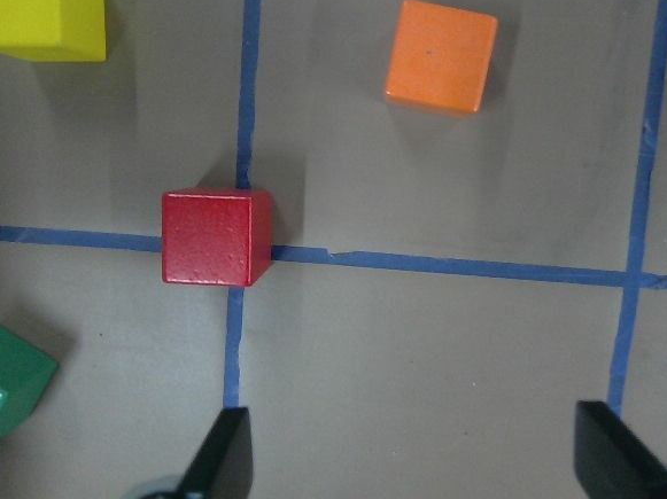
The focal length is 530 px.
Imagine someone sliding the red block at <218, 240> over to the green cube at <26, 367>. Right or left, in the image? -> left
In screen terms, is the green cube at <26, 367> up or down from the red block at <218, 240>? -> down
Would the gripper's fingertips be past the green cube at <26, 367> after a 70 mm push forward? Reply YES or NO. -> NO
Would a 290 mm advance along the gripper axis leave the fingertips short of the level of the red block at <218, 240>? Reply YES or NO. -> NO
